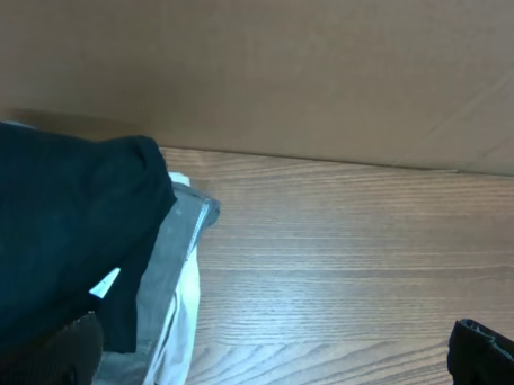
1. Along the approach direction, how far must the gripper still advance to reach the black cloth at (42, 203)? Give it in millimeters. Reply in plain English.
Measured along the approach axis, the fingertips are short of the black cloth at (42, 203) by 189 millimeters.
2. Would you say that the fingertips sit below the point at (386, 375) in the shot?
No.
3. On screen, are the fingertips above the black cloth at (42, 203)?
No.
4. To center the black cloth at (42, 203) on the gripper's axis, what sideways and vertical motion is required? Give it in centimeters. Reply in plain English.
In the gripper's own frame, pointing the fingers straight at the black cloth at (42, 203) calls for a shift of 18.7 centimeters left and 5.5 centimeters down.
